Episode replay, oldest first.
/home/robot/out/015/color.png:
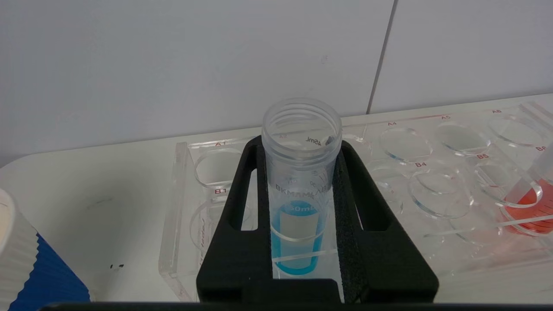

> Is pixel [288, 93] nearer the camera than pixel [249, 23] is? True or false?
False.
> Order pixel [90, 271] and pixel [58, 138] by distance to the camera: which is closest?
pixel [90, 271]
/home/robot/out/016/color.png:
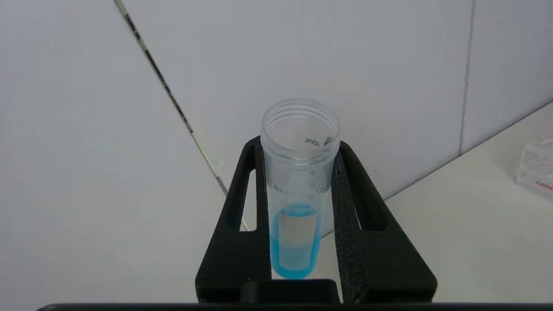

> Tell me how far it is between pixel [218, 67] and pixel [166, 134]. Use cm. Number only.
8.7
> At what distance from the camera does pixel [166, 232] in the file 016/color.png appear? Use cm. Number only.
34.1
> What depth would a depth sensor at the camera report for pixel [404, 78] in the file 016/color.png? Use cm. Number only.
37.0
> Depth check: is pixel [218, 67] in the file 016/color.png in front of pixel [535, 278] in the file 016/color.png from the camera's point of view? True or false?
True.
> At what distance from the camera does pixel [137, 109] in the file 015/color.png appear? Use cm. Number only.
26.1
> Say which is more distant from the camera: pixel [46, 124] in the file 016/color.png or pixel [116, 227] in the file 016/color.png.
pixel [116, 227] in the file 016/color.png
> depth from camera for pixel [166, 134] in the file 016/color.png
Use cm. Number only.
28.7
